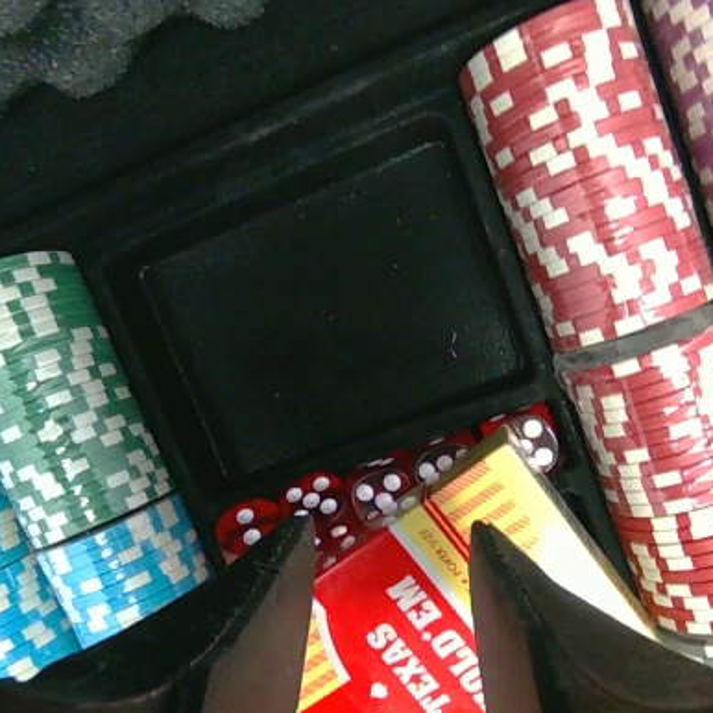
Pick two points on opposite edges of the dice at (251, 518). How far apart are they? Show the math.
Actual size ≈ 1.7 cm
Opposite edges: (220, 545), (271, 502)
Apparent size = √((271 - 220)² + (545 - 502)²) = 67 px
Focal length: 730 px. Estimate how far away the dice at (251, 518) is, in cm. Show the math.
Depth = focal length × actual size / apparent size = 730 × 1.7 / 67 = 18.5 cm
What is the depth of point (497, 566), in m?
0.114
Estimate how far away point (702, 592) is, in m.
0.166
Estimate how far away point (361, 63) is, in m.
0.156
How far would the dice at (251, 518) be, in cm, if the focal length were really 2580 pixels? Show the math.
Depth = focal length × actual size / apparent size = 2580 × 1.7 / 67 = 65.5 cm
